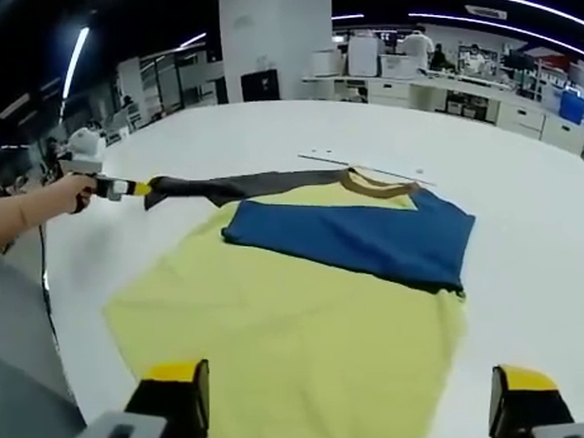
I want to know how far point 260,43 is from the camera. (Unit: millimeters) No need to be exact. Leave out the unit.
2527

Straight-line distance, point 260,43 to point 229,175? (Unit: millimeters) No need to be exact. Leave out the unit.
2743

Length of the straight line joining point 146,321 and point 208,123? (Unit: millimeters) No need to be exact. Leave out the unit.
1006

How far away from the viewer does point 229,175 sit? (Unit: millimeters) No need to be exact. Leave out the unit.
537

